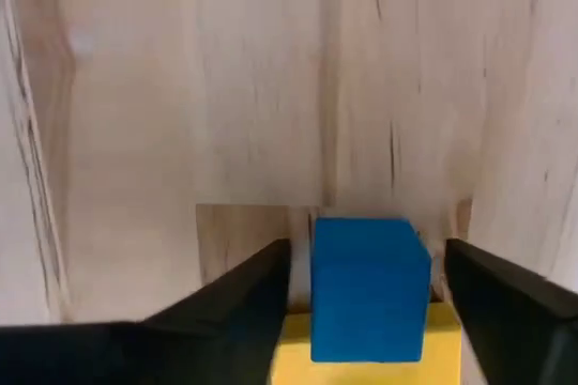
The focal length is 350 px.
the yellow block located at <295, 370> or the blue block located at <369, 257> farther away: the yellow block
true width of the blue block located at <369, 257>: 29 millimetres
